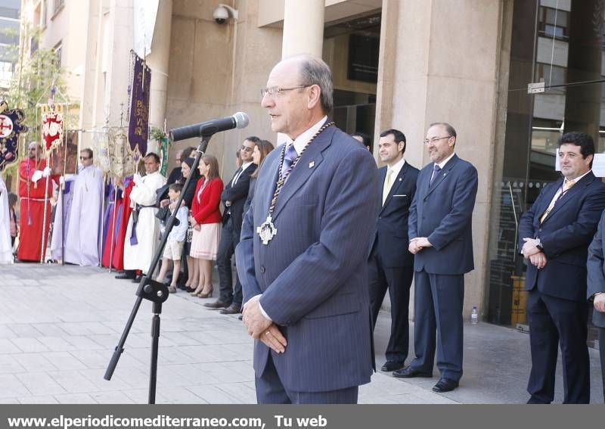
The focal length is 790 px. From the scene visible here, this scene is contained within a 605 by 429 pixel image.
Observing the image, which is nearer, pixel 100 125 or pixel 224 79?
pixel 224 79

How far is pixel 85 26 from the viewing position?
2695 centimetres

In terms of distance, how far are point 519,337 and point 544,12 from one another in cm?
383

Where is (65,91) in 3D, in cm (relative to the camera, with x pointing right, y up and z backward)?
(-771, 401, -2556)

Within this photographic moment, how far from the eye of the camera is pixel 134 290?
1098 centimetres

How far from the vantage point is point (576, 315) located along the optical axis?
560 centimetres

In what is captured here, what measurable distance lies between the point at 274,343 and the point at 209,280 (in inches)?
303

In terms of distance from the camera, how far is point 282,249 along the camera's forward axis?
3221mm

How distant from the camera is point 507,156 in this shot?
31.5ft

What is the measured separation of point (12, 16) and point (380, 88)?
4509cm

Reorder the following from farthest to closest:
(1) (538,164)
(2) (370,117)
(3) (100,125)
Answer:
(3) (100,125) > (2) (370,117) > (1) (538,164)

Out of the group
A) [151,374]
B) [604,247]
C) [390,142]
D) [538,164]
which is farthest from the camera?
[538,164]

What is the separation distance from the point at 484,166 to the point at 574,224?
4.11 m

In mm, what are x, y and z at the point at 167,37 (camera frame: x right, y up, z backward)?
(-2506, 3286, -14586)

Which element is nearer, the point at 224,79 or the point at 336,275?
the point at 336,275

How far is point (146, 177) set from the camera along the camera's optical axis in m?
12.1

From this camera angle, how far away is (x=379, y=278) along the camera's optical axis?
23.7 feet

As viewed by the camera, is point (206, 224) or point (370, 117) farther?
point (370, 117)

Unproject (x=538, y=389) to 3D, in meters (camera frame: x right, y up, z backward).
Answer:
(1.73, -1.28, -5.76)

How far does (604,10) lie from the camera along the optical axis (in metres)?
8.59

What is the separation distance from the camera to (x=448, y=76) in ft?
31.3

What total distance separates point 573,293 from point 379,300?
2096 mm

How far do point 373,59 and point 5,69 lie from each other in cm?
2700
